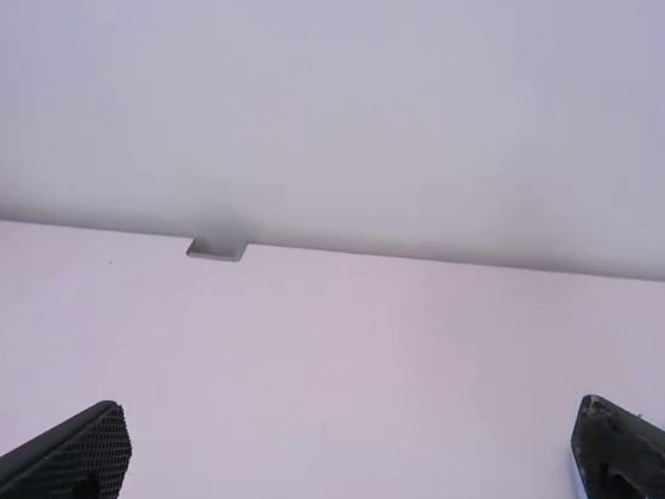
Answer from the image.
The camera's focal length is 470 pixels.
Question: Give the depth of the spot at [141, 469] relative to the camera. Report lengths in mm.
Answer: 345 mm.

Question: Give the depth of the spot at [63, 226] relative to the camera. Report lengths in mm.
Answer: 614 mm.

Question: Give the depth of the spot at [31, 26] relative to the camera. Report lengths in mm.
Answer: 444 mm.

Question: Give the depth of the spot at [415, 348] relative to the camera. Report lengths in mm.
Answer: 420 mm.

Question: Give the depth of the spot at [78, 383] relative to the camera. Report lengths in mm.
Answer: 406 mm.

